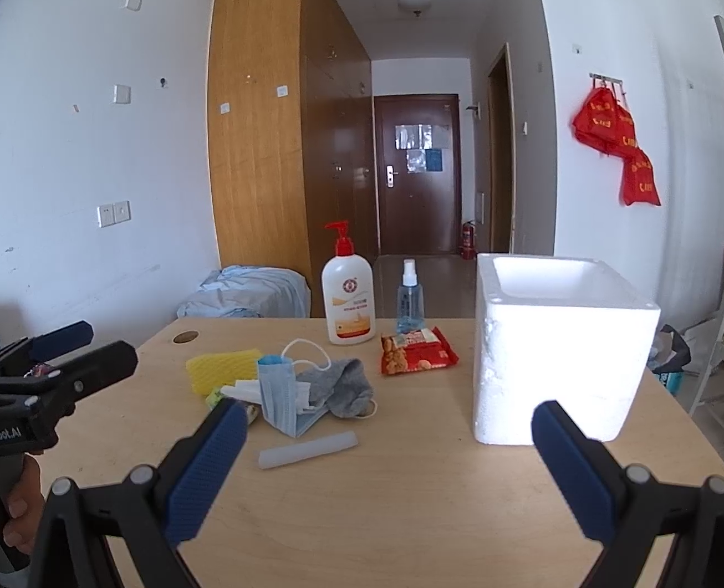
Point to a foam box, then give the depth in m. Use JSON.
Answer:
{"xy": [555, 359], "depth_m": 0.260}

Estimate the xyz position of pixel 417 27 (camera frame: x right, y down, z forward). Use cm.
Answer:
(47.3, -259.1, 250.9)

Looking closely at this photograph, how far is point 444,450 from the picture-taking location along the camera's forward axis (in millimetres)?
317

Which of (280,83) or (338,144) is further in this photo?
(338,144)

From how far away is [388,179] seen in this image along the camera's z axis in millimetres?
3991

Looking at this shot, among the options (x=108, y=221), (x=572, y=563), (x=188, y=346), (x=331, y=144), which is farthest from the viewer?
(x=331, y=144)

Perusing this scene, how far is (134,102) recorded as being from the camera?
108.0cm

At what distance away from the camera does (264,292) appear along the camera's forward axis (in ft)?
5.145

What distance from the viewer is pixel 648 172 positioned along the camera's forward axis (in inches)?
44.76

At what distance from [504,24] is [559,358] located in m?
2.605

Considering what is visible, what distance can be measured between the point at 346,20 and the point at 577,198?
243.5 centimetres

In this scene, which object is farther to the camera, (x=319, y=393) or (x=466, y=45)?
(x=466, y=45)

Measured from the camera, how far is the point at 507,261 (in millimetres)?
395

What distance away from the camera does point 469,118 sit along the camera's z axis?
3551 millimetres

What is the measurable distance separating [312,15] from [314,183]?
1.109 m

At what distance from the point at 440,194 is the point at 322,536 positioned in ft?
13.451

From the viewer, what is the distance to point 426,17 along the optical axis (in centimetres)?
227.3

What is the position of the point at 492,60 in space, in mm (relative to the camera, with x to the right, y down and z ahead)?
(1069, -2031, 2253)
